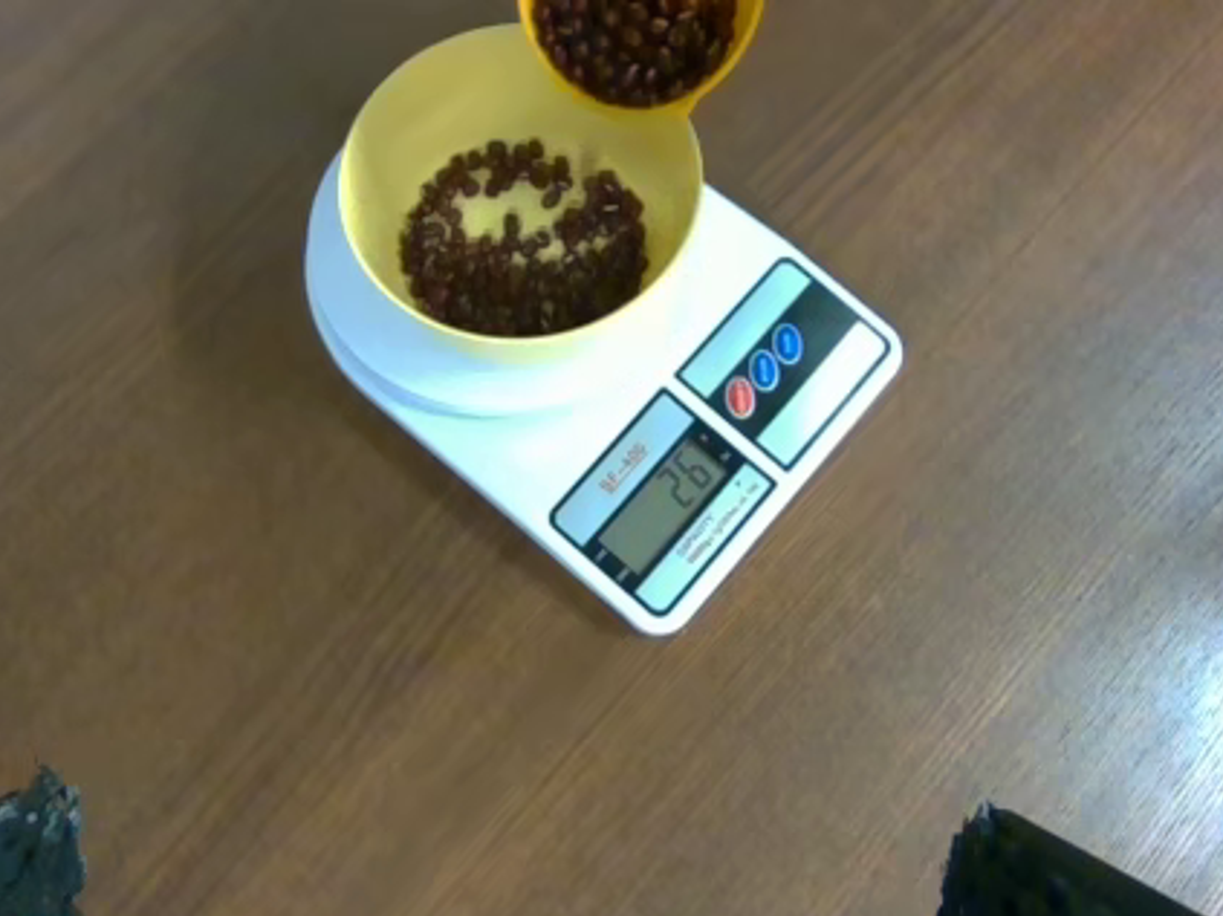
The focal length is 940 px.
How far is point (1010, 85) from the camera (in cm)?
40.6
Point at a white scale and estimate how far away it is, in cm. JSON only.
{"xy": [637, 446], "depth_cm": 34.8}
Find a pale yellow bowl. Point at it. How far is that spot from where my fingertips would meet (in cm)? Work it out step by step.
Where the fingertips would meet: at (518, 853), depth ≈ 9.5 cm
Pale yellow bowl: at (472, 96), depth ≈ 33.9 cm
Ahead = object depth - fingertip depth = 33.9 - 9.5 = 24.4 cm
Right of the fingertips ≈ -1.9 cm
Down from the fingertips ≈ -18.8 cm
Distance = √(ahead² + right² + down²) = √(24.4² + (-1.9)² + (-18.8)²) = 30.9 cm
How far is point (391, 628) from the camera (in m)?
0.356
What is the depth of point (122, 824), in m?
0.341
